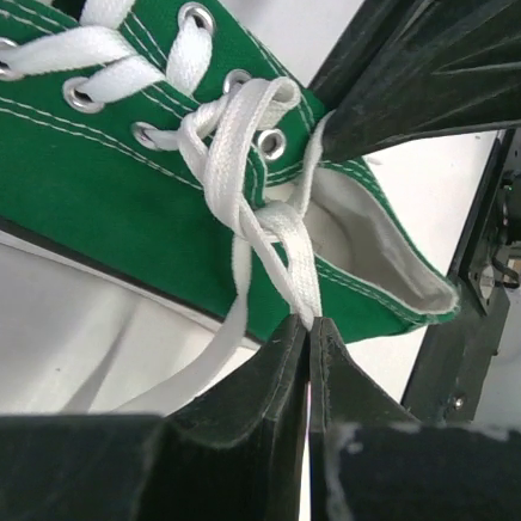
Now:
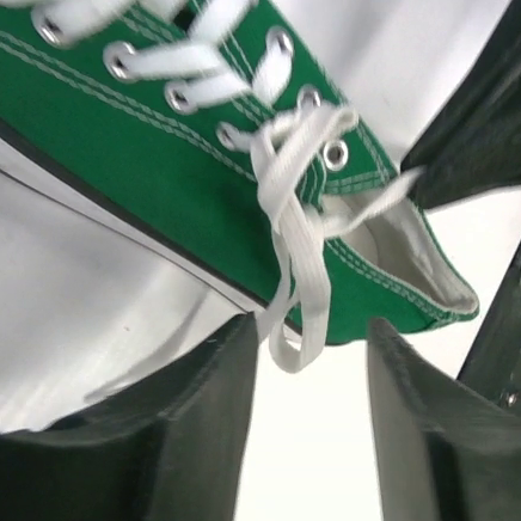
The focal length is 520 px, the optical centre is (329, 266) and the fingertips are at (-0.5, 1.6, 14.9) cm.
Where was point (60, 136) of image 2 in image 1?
out of view
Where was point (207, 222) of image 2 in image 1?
[140, 237]
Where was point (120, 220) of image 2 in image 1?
[29, 244]
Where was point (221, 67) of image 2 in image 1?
[126, 53]
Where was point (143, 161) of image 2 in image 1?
[45, 172]
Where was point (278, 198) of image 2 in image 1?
[229, 205]
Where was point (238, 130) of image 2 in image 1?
[158, 128]
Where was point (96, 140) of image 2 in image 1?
out of view
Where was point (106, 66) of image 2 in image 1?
out of view
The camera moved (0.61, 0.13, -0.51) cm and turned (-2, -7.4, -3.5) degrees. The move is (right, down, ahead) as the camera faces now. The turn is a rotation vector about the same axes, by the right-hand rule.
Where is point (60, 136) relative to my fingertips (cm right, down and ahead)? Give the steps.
Same point in image 1: out of view, so can't triangulate
Depth by eye ≈ 14.1 cm
Right of the camera = (x − centre x) × depth ÷ focal length = (60 − 329) × 14.1 ÷ 520 = -7.3 cm
Down from the camera = (y − centre y) × depth ÷ focal length = (136 − 266) × 14.1 ÷ 520 = -3.5 cm
Offset = (right, down, depth) − fingertips = (-7.3, -3.5, 14.1) − (-0.5, 1.6, 14.9) = (-6.8, -5.1, -0.8) cm
Between the fingers? no
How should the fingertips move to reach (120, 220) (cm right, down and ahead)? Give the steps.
Same point in image 1: (29, 244)
Lens distortion: small
Without the rotation = (29, 244) rotated by (2, 7.4, 3.5) degrees = (114, 212)
Parallax in y = 212 − 220 = -8 px, too small to triangulate
Depth by eye ≈ 15.8 cm
Right of the camera = (x − centre x) × depth ÷ focal length = (120 − 329) × 15.8 ÷ 520 = -6.4 cm
Down from the camera = (y − centre y) × depth ÷ focal length = (220 − 266) × 15.8 ÷ 520 = -1.4 cm
Offset = (right, down, depth) − fingertips = (-6.4, -1.4, 15.8) − (-0.5, 1.6, 14.9) = (-5.9, -3.0, 0.9) cm
Between the fingers? no
